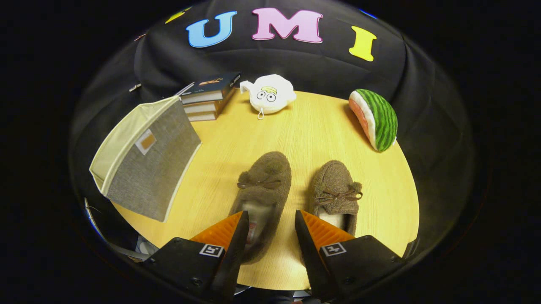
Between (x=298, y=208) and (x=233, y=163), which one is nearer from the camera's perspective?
(x=298, y=208)

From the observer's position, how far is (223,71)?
1.983 feet

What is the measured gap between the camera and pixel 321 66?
1.848 feet

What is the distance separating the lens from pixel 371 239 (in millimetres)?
61

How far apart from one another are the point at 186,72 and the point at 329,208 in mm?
1009

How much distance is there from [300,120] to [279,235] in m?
0.381

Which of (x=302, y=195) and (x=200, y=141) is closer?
(x=302, y=195)

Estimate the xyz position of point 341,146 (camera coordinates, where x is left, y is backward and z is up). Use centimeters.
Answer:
(-18.4, -34.8, 3.4)

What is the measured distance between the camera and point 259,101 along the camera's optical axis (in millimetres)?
399

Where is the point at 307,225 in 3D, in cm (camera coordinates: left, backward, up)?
(-3.0, -11.1, -7.1)

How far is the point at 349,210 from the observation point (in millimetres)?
163

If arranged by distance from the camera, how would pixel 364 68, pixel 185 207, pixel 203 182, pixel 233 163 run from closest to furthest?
pixel 185 207
pixel 203 182
pixel 233 163
pixel 364 68

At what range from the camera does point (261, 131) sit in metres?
0.396

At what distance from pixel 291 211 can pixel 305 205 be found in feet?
0.095

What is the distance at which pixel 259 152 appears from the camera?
0.340m

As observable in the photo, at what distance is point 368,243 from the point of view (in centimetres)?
5.7

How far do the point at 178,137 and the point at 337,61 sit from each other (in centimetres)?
82.7

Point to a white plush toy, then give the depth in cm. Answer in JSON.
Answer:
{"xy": [269, 94], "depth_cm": 39.2}

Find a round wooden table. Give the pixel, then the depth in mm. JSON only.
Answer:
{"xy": [312, 139], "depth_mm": 367}

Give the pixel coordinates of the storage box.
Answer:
[154,162]

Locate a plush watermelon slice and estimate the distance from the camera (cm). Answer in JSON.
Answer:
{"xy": [376, 118], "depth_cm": 30.0}
